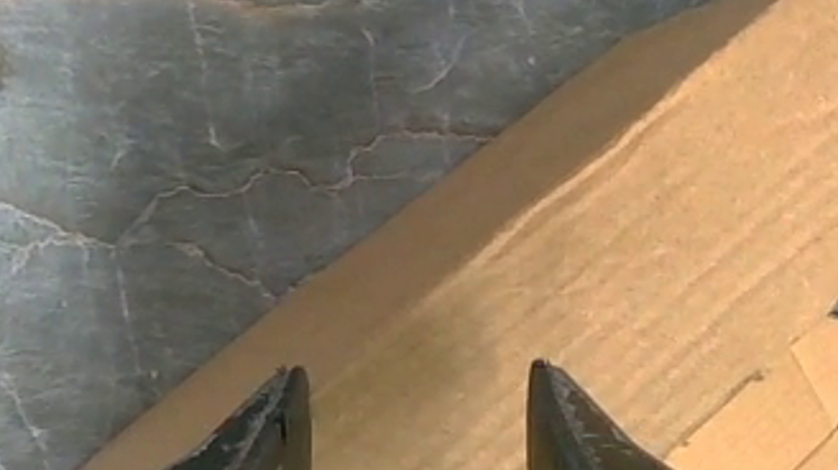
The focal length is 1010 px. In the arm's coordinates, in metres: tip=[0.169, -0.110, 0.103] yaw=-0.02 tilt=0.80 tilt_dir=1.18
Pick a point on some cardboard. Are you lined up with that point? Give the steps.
Cardboard: at (696, 200)
Spot straight below the gripper: (396, 385)
Gap right in the picture ≈ 0.053 m
Gap up in the picture ≈ 0.027 m
Picture right, in the arm's axes = (cos(yaw), sin(yaw)) = (cos(-0.02), sin(-0.02)) = (1.000, -0.020)
Picture up, in the arm's axes = (-sin(yaw), cos(yaw)) = (0.020, 1.000)
Move = gap right · picture right + gap up · picture up = 0.053 · (1.000, -0.020) + 0.027 · (0.020, 1.000) = (0.054, 0.026) m
Goal = tip + move = (0.169, -0.110) + (0.054, 0.026) = (0.223, -0.084) m
Distance to move = √(0.054² + 0.026²) = 0.060 m
Lined up (within 0.02 m)? 0.060 ≥ 0.02, so no
